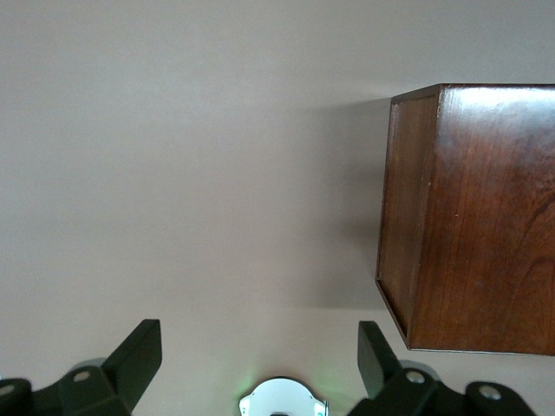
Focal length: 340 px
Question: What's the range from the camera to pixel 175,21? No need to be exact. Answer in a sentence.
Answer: Pixel 175,21 has a depth from the camera of 22 in.

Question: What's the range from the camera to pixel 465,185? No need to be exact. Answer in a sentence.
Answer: Pixel 465,185 has a depth from the camera of 16 in.

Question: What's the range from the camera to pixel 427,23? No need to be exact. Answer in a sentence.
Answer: Pixel 427,23 has a depth from the camera of 21 in.

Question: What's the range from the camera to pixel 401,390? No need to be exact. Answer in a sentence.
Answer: Pixel 401,390 has a depth from the camera of 4 in.

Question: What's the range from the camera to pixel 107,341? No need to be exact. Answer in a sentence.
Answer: Pixel 107,341 has a depth from the camera of 29 in.

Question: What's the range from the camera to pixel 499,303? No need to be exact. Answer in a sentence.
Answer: Pixel 499,303 has a depth from the camera of 17 in.

